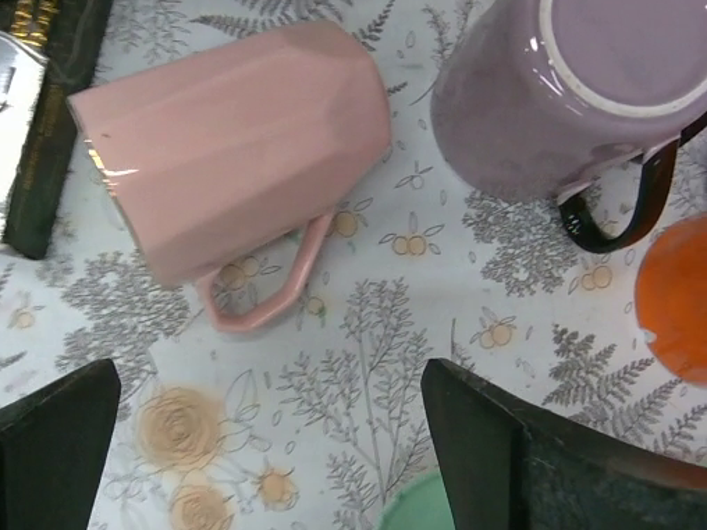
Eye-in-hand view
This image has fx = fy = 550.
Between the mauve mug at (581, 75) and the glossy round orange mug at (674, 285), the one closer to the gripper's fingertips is the mauve mug.
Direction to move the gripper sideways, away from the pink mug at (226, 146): right.
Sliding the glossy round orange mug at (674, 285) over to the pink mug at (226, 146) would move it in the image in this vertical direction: up.
